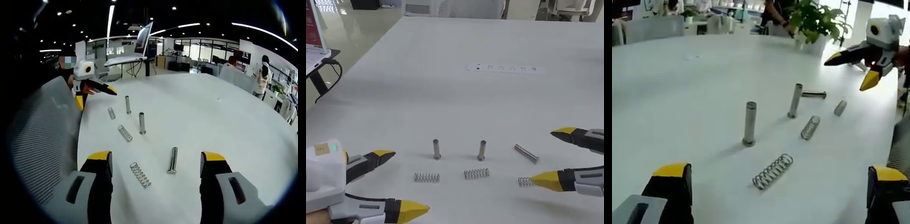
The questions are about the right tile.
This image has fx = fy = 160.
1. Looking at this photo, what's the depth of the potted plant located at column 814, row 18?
70.5 cm
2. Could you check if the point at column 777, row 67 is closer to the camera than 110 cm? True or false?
true
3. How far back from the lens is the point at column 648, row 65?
40.1 cm
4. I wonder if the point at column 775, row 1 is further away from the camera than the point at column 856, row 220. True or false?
true
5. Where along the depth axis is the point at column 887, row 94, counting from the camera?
43.8 cm
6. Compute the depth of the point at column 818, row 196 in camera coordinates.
14.5 cm
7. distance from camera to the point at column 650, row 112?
22.5 cm
